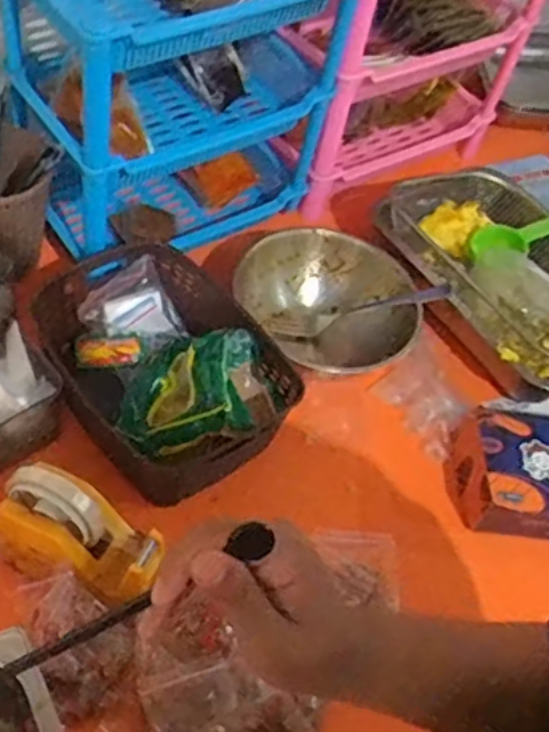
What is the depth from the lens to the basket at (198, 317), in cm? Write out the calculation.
Edge pixels: (76, 263), (242, 466)
Real size across the line of sight ≈ 25.9 cm
Size in the image = √((242 − 76)² + (466 − 263)²) = 262 px
Focal length ≈ 790 px
Depth = focal length × real size ÷ size in the image = 790 × 25.9 ÷ 262 = 78.1 cm
